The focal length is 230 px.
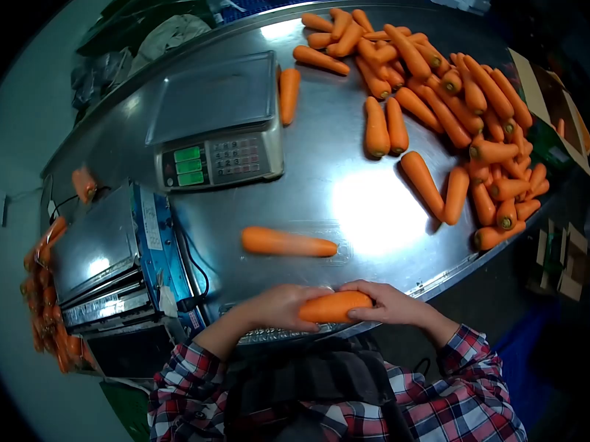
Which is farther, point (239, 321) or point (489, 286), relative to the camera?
point (489, 286)

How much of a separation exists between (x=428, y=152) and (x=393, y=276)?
342 mm

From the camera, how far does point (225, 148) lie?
0.473 meters

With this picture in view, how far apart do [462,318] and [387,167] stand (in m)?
1.132

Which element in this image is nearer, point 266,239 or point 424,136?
point 266,239

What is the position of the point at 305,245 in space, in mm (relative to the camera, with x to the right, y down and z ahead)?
(21, 50, 460)

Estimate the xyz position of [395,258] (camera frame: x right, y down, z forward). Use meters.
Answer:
(0.221, 0.084, 0.462)

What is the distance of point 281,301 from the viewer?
314mm

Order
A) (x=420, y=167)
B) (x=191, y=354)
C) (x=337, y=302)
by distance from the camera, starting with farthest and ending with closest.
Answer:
(x=420, y=167) → (x=337, y=302) → (x=191, y=354)

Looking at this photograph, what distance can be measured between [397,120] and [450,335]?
487mm

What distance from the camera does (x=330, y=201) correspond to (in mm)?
497

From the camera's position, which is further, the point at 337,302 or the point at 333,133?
the point at 333,133

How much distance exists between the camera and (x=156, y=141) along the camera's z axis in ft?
1.451

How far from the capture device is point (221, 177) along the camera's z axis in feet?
1.634

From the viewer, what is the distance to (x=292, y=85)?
1.662ft

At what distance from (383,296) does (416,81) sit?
0.559 metres

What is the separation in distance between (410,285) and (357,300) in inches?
7.86

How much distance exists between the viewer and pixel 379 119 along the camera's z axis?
1.570 feet

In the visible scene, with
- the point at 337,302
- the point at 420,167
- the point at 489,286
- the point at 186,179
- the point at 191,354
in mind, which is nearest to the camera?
the point at 191,354

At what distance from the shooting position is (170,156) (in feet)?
1.584

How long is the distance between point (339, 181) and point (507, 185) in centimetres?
44.9

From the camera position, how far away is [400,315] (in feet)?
0.950

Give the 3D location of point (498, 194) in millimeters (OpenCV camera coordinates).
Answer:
(497, -66, 389)
